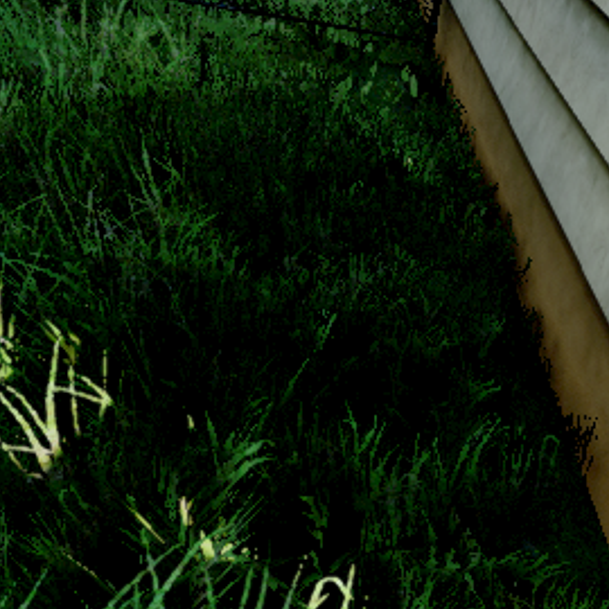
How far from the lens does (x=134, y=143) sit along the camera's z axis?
246 cm

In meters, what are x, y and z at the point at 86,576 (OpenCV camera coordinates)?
(-0.38, 0.50, 1.40)

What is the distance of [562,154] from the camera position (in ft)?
6.22

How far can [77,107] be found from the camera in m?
2.47

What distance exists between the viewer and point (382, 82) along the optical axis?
11.5 feet

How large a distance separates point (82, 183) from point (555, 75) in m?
1.31

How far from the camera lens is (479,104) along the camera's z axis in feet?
9.43

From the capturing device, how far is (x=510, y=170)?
7.87 ft

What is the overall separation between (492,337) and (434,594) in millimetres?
719

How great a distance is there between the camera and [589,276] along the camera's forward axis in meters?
1.64

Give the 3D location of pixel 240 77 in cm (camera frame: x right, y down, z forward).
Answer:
(-20, -80, 269)

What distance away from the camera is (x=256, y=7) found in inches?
158

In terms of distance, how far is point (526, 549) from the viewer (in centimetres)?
148

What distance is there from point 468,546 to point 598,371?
1.81ft

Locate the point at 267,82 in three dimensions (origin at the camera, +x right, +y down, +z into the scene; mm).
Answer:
(-107, -815, 2777)

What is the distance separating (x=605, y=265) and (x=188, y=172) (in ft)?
4.10

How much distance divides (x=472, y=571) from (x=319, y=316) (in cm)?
74

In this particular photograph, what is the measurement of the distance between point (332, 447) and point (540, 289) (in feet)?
3.05
